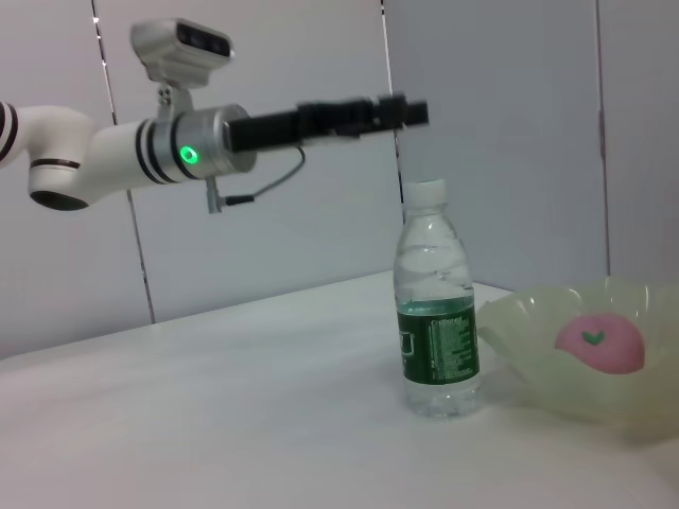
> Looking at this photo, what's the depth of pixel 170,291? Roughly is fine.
89 cm or so.
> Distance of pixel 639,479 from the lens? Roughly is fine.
That's 38 cm.
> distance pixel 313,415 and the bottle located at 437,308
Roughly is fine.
Close to 14 cm.
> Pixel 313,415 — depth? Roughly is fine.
The camera is 52 cm from pixel 313,415.
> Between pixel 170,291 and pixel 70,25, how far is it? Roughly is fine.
About 36 cm apart.
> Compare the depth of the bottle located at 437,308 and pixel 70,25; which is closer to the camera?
The bottle located at 437,308, it seems.
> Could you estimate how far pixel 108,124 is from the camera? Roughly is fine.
It's roughly 83 cm from the lens.
